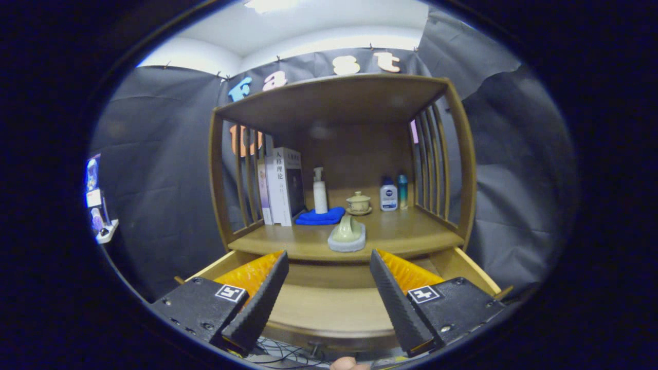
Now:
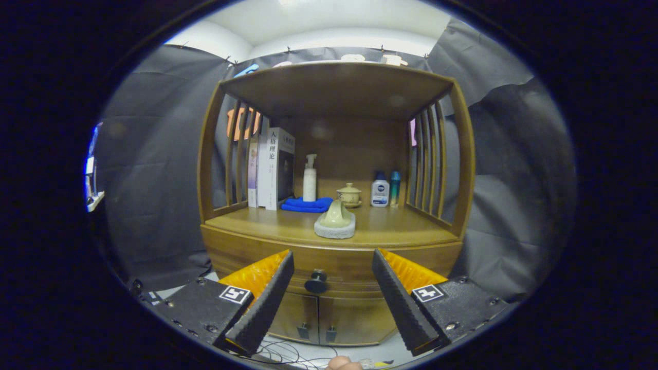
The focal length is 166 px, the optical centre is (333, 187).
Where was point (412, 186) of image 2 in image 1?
[419, 187]
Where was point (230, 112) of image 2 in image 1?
[232, 130]
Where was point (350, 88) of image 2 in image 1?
[344, 100]
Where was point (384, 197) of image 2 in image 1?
[393, 201]
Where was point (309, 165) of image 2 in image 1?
[317, 178]
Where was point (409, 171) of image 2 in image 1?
[415, 172]
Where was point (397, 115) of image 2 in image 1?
[396, 118]
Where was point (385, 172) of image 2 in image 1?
[392, 177]
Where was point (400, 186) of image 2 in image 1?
[408, 188]
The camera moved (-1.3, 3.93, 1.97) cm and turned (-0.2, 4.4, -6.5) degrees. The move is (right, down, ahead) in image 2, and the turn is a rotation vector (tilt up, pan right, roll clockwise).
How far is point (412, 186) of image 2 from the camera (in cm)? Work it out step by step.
In image 1: (419, 187)
Lens distortion: too large to triangulate
Depth ≈ 52.9 cm
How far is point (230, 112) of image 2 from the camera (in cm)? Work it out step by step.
In image 1: (232, 130)
Lens distortion: too large to triangulate
Depth ≈ 90.7 cm
